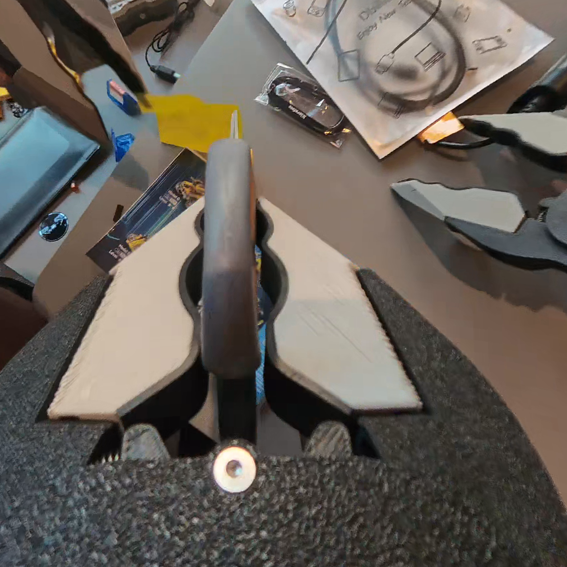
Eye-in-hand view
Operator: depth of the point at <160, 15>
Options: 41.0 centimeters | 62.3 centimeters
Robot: 41.0 centimeters
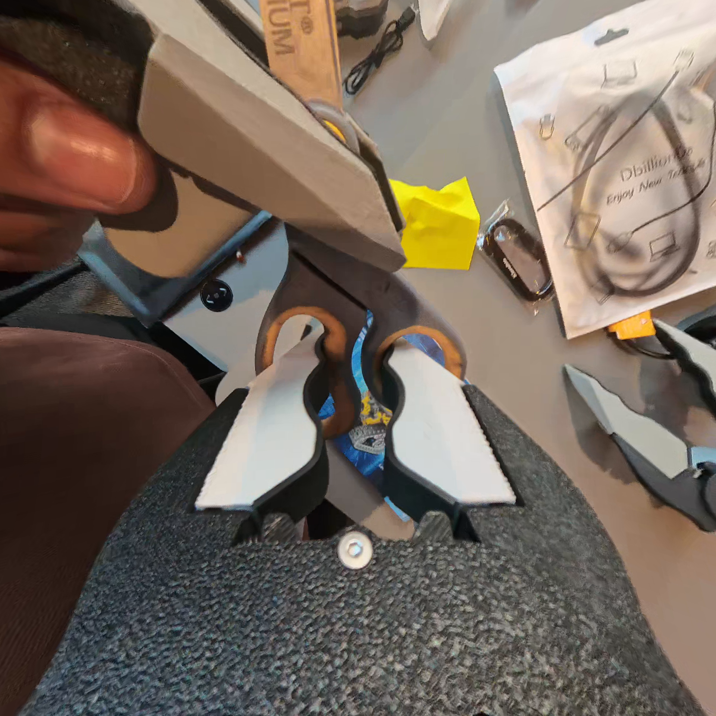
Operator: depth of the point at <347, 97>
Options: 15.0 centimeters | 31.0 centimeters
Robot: 31.0 centimeters
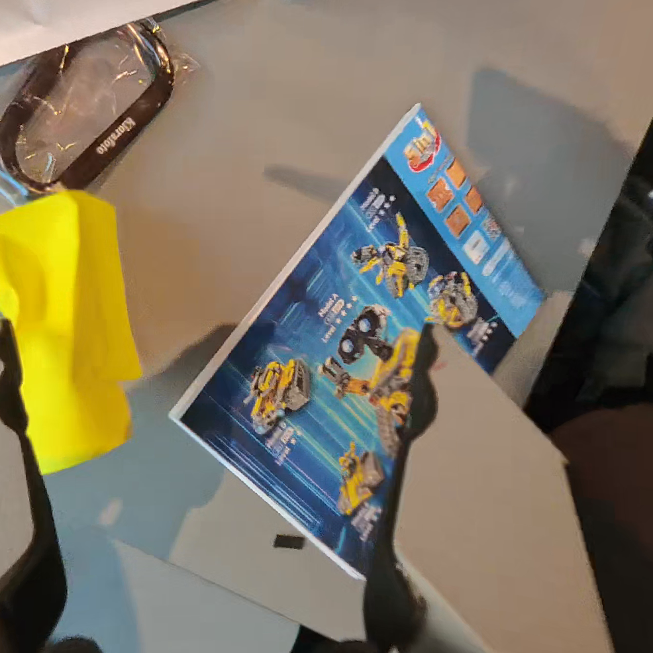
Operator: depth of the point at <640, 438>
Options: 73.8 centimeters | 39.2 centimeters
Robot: 39.2 centimeters
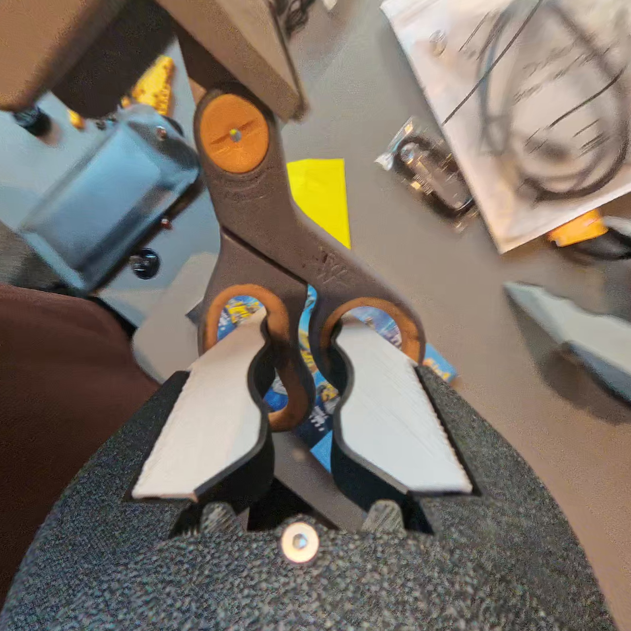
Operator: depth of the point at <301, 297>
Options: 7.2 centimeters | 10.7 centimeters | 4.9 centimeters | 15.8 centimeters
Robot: 10.7 centimeters
